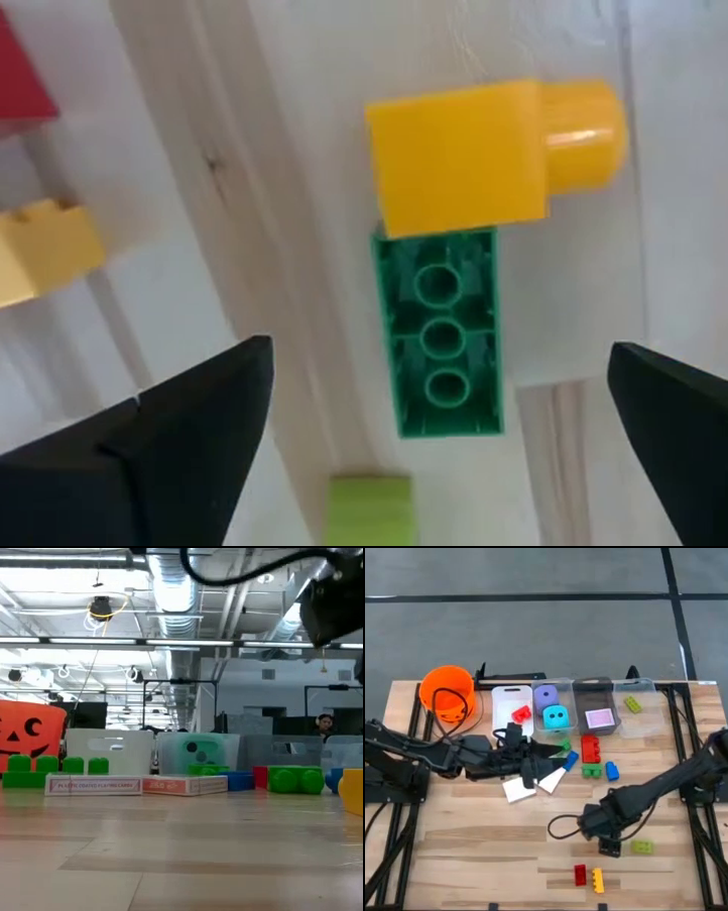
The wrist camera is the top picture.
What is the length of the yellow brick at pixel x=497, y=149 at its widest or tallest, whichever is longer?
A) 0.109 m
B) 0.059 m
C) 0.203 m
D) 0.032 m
B) 0.059 m

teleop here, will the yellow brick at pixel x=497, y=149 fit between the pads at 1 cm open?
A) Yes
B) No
B) No

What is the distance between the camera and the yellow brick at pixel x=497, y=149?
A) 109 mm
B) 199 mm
A) 109 mm

